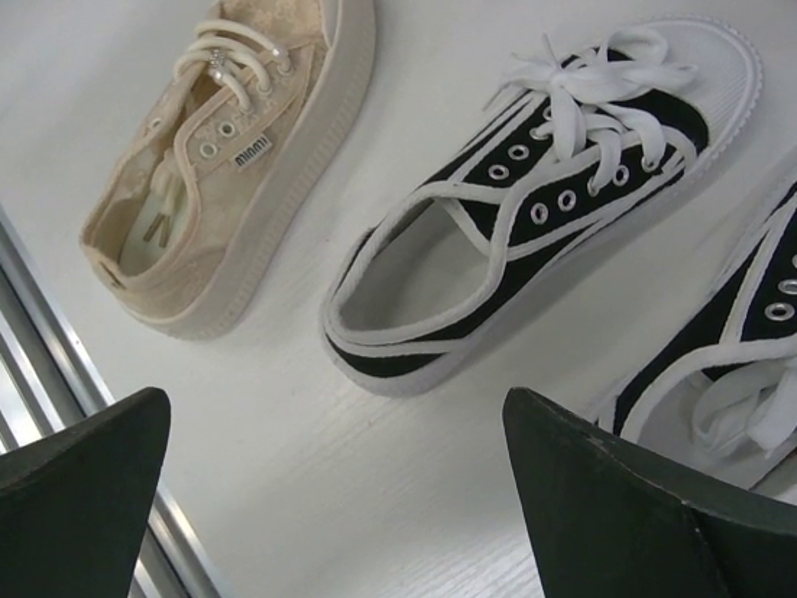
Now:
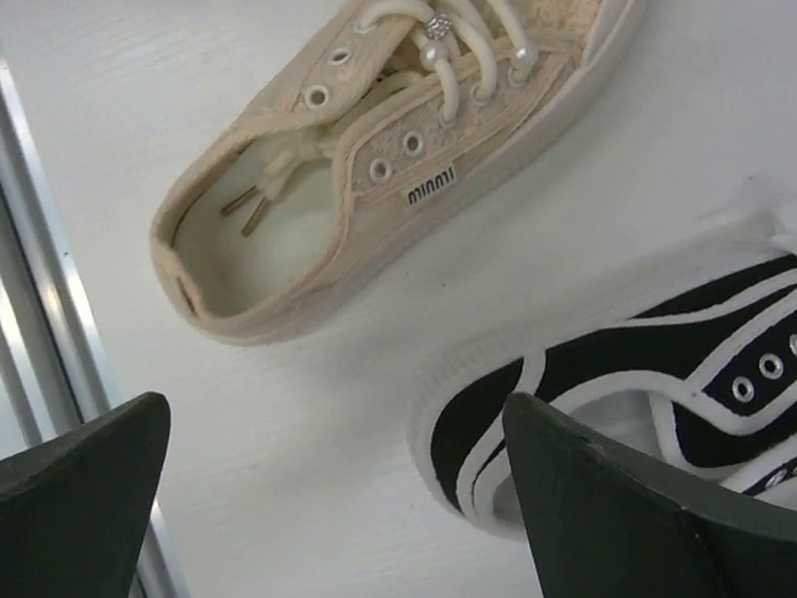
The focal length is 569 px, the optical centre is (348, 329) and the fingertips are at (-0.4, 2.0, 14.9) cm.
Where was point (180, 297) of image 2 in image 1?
[104, 273]
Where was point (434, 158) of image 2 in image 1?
[246, 133]
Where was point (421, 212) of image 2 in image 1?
[266, 176]
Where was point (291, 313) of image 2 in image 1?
[196, 275]
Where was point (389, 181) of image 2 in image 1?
[217, 155]
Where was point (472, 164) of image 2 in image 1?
[284, 133]
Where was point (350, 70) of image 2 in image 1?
[169, 102]
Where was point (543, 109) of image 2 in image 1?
[317, 82]
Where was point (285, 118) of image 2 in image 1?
[140, 142]
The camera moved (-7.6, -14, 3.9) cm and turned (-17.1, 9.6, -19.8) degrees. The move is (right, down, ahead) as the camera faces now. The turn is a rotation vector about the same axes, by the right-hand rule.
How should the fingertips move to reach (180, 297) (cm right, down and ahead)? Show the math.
Same point in image 1: (104, 273)
Lens distortion: small
Without the rotation = (104, 273) rotated by (17.1, -9.6, 19.8) degrees = (22, -40)
Parallax in y = -40 − 297 = -337 px
Pixels from centre = -40 − 329 = -369 px
Depth = (focal length × move down − pixels from centre × move ahead) / parallax = (569 × (-14) − (-369) × 3.9) / (-337) = (-7966 − (-1439.1)) / (-337) = -6526.9 / (-337) = 19.4 cm
Right of the camera = (x − centre x) × depth / focal length = (180 − 348) × 19.4 / 569 = -5.7 cm
Down from the camera = (y − centre y) × depth / focal length = (297 − 329) × 19.4 / 569 = -1.1 cm
Offset = (right, down, depth) − fingertips = (-5.7, -1.1, 19.4) − (-0.4, 2.0, 14.9) = (-5.3, -3.1, 4.5) cm
Would closing now pinch that exact spot? no
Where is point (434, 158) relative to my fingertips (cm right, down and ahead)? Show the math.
Same point in image 1: (246, 133)
Lens distortion: small
Without the rotation = (246, 133) rotated by (17.1, -9.6, 19.8) degrees = (241, -145)
Parallax in y = -145 − 158 = -303 px
Pixels from centre = -145 − 329 = -474 px
Depth = (focal length × move down − pixels from centre × move ahead) / parallax = (569 × (-14) − (-474) × 3.9) / (-303) = (-7966 − (-1848.6)) / (-303) = -6117.4 / (-303) = 20.2 cm
Right of the camera = (x − centre x) × depth / focal length = (434 − 348) × 20.2 / 569 = 3.1 cm
Down from the camera = (y − centre y) × depth / focal length = (158 − 329) × 20.2 / 569 = -6.1 cm
Offset = (right, down, depth) − fingertips = (3.1, -6.1, 20.2) − (-0.4, 2.0, 14.9) = (3.5, -8.1, 5.3) cm
Would closing now pinch that exact spot? no
